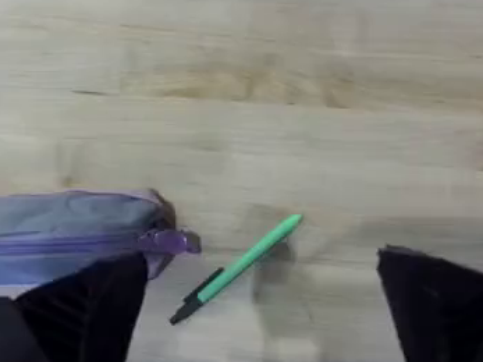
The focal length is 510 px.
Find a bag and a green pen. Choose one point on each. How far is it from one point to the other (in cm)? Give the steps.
Bag: at (4, 240), depth ≈ 36.7 cm
Green pen: at (223, 277), depth ≈ 43.7 cm
Offset in the image plane ≈ 15.6 cm
Depth offset = 43.7 - 36.7 = 7.0 cm
Total distance = sqrt(offset in the image plane^2 + depth offset^2) = sqrt(15.6^2 + 7.0^2) = 17.1 cm
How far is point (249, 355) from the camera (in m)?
0.438
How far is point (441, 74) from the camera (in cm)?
43.2
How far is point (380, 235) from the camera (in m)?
0.430
